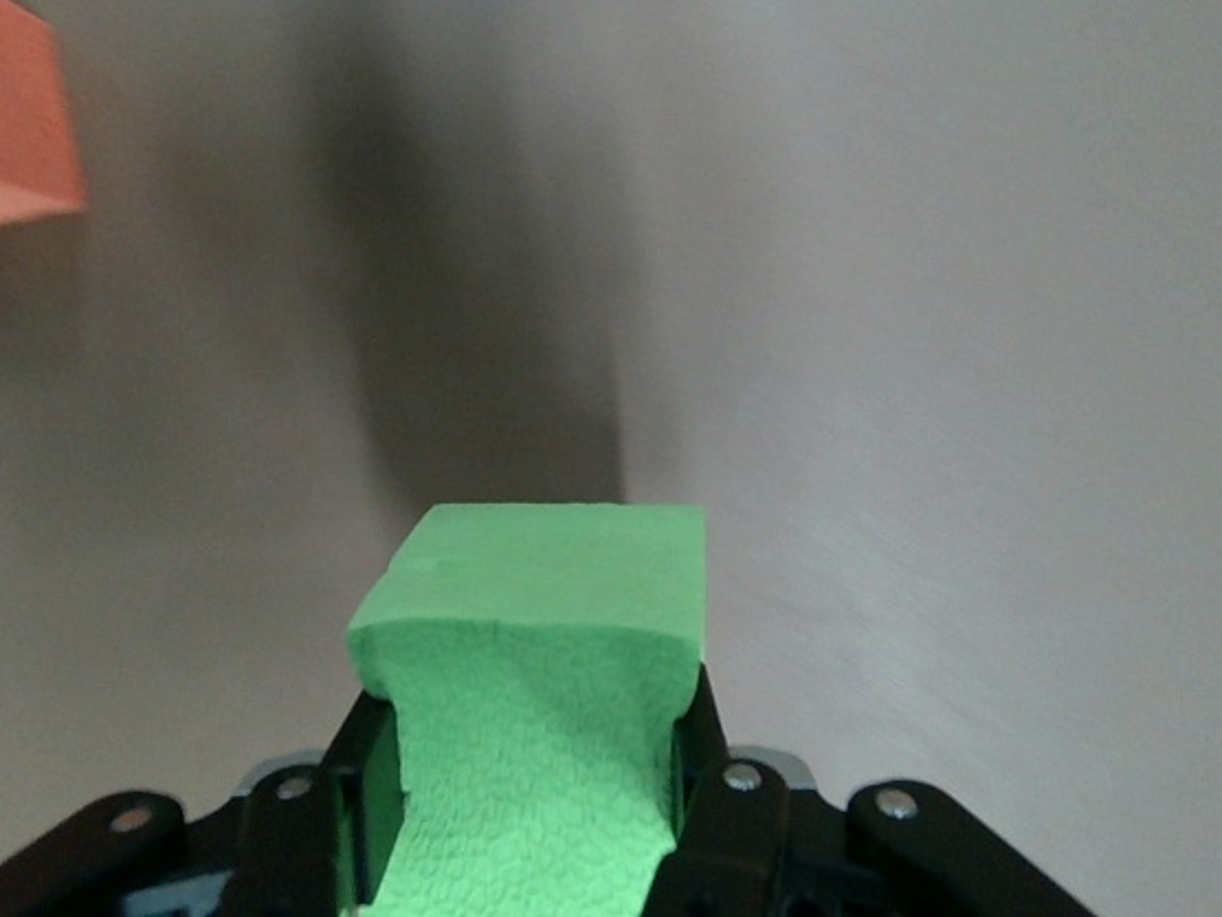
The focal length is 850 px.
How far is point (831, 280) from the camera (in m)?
0.250
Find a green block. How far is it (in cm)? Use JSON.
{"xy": [530, 636], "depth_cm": 13.4}
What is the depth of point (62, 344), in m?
0.271
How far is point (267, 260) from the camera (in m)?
0.263
